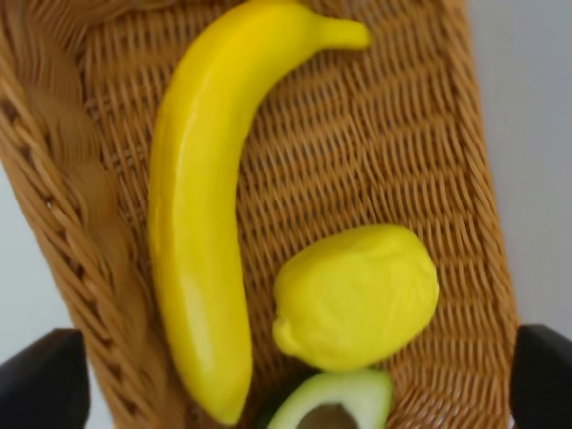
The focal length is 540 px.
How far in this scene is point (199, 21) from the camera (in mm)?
237

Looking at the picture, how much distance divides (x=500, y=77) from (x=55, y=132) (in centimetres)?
26.8

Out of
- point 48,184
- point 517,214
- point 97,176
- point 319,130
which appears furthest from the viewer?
point 517,214

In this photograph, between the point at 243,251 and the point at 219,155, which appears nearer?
the point at 219,155

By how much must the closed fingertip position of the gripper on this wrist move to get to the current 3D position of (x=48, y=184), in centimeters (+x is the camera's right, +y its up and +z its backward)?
(-7.7, 4.1, -4.6)

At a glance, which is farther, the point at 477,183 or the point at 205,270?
the point at 477,183

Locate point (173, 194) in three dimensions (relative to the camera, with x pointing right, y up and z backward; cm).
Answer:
(-4.2, 0.9, -20.4)

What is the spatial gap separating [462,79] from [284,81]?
0.082m

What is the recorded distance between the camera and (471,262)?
0.269 m

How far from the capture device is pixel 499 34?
0.330 m

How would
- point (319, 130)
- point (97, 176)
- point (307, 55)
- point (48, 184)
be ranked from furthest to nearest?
point (319, 130), point (307, 55), point (97, 176), point (48, 184)

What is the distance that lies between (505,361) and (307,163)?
0.471 ft

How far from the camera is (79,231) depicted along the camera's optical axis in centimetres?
17.3

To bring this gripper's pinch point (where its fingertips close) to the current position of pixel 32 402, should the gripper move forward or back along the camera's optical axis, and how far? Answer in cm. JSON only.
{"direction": "back", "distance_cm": 2.8}

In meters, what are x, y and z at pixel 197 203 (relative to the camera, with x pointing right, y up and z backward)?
(-0.035, 0.006, -0.210)

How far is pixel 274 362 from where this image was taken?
10.67 inches

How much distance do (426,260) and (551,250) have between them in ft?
0.582

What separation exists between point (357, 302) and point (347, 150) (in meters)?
0.091

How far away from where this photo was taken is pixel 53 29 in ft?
0.626

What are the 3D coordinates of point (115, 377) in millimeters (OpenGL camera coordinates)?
(-58, -55, -186)

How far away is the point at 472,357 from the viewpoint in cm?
28.9

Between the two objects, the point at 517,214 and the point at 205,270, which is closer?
the point at 205,270

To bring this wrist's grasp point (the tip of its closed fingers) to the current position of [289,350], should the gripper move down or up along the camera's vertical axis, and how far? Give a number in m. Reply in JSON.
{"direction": "down", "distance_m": 0.026}

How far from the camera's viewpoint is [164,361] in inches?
8.70

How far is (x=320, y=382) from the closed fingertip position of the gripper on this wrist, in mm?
132

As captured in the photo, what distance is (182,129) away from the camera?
0.204 metres

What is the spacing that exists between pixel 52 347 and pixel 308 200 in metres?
0.179
